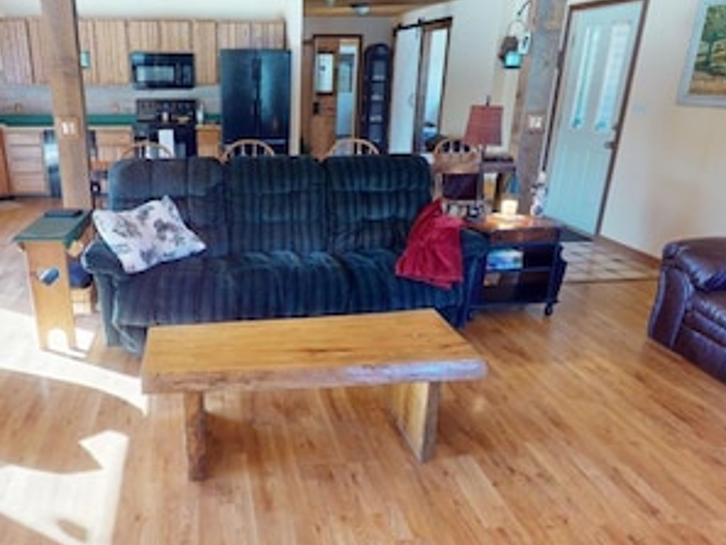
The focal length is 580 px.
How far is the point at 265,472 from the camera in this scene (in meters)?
2.23

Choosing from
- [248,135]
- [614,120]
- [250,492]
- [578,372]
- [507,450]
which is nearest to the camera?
[250,492]

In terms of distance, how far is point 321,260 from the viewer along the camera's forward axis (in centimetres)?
330

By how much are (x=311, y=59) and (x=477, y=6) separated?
3001 mm

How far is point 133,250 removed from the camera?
9.56 ft

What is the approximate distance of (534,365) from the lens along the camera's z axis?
10.9ft

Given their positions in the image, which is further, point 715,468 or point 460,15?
point 460,15

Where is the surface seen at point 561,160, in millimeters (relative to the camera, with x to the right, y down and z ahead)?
(1845, -1106, 6195)

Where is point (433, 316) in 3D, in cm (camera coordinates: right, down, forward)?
(27, 19, 263)

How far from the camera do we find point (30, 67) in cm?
623

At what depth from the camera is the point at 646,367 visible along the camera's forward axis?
339cm

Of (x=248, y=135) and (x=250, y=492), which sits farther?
(x=248, y=135)

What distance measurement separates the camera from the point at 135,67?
20.6 ft

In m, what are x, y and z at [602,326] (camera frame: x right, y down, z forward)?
(1.40, 0.33, 3.89)

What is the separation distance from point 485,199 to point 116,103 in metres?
4.91

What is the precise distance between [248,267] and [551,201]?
4.17 meters

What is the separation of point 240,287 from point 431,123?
20.4 feet

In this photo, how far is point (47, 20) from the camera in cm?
334

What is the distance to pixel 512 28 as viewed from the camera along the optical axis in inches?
256

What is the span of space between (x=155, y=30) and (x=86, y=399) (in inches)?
210

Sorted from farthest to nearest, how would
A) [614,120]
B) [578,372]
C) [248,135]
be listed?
[248,135] → [614,120] → [578,372]

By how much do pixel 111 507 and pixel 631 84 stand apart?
5.09m

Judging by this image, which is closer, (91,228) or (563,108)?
(91,228)
